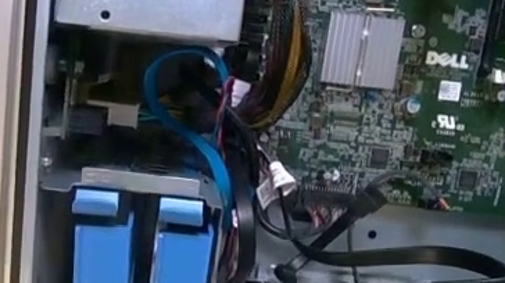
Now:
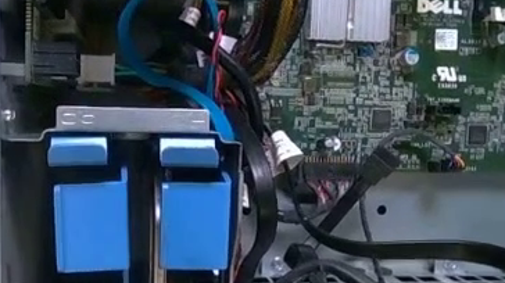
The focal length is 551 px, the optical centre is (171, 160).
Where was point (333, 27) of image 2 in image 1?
[343, 72]
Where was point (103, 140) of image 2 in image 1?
[116, 196]
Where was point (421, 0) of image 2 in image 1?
[430, 53]
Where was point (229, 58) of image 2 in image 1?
[234, 114]
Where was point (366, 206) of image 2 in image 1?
[356, 232]
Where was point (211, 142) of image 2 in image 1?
[199, 204]
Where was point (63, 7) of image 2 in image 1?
[97, 72]
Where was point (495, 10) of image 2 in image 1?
[496, 72]
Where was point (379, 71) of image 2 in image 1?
[383, 114]
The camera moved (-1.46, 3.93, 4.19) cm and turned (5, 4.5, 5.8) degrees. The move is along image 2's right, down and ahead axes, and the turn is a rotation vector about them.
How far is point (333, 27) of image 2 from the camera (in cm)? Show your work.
In image 1: (343, 72)
Lens distortion: small
Corrected for the turn = (343, 72) rotated by (-5, -4.5, -5.8) degrees = (288, 108)
Shift in y = 108 - 27 = 81 px
Pixels from centre = 108 - 160 = -52 px
Depth = (focal length * move down - pixels from centre * move ahead) / shift = (551 * 3.93 - (-52) * 4.19) / 81 = (2165.43 - (-217.88)) / 81 = 2383.31 / 81 = 29.4 cm
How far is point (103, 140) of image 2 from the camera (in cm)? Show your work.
In image 1: (116, 196)
Lens distortion: small
Corrected for the turn = (116, 196) rotated by (-5, -4.5, -5.8) degrees = (78, 253)
Shift in y = 253 - 140 = 113 px
Pixels from centre = 253 - 160 = 93 px
Depth = (focal length * move down - pixels from centre * move ahead) / shift = (551 * 3.93 - 93 * 4.19) / 113 = (2165.43 - 389.67) / 113 = 1775.76 / 113 = 15.7 cm
